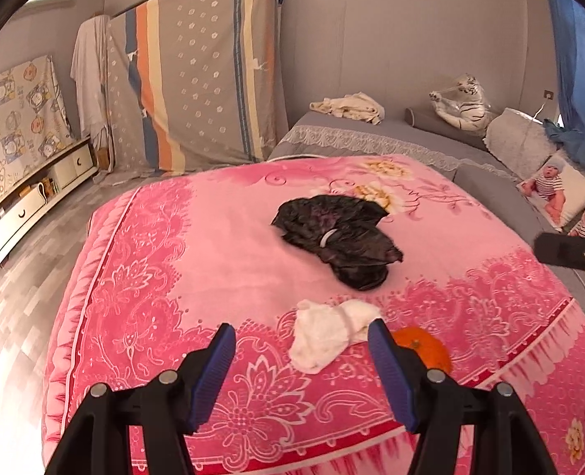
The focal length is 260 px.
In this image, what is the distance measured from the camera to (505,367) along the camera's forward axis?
0.155 m

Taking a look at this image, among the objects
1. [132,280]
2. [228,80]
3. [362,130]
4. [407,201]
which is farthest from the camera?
[228,80]

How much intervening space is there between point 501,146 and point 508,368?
6.684 ft

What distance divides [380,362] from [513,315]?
24.7 centimetres

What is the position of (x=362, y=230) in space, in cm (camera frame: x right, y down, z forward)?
(6.7, -0.7, 23.9)

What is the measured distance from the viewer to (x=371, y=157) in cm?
56.1

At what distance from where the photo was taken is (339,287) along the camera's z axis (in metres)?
0.248

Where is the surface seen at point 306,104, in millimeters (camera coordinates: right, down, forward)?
(112, -1148, 1989)

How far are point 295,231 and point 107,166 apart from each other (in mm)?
2705

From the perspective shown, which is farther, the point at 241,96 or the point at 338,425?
the point at 241,96

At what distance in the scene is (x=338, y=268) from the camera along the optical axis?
252 mm

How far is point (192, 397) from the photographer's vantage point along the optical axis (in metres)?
0.064

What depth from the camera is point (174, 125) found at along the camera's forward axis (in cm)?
175.7

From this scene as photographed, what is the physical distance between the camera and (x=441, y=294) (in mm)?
237

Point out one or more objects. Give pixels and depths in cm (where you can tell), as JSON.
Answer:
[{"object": "bed", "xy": [143, 271], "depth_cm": 25.6}, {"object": "floor", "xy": [7, 295]}, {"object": "grey sofa", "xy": [384, 136], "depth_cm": 124.6}, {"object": "plain grey wall", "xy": [405, 38]}, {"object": "striped mattress", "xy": [202, 72], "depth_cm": 149.1}]

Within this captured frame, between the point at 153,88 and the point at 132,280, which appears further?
the point at 153,88

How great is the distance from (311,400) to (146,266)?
22.8 cm

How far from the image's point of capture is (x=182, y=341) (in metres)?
0.190
